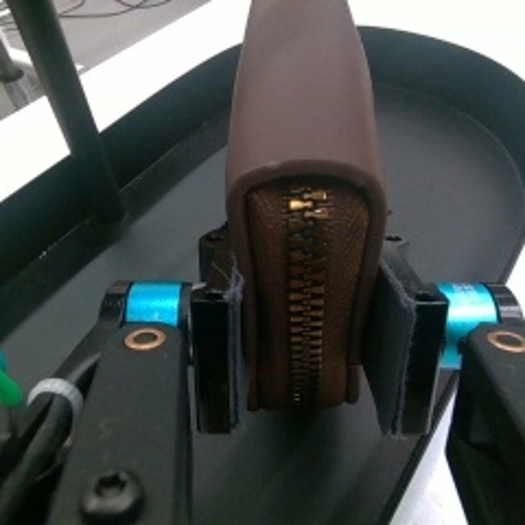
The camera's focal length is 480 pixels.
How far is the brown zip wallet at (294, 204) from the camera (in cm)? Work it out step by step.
Physical size ~ 2.4 cm
Endpoints: (228, 204), (386, 204)
Size in the image = 386 - 228 = 158 px
Distance = focal length * physical size / size in the image = 480 * 2.4 / 158 = 7.3 cm
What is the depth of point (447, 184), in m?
0.196
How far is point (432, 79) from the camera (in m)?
0.221
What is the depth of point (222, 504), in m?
0.124
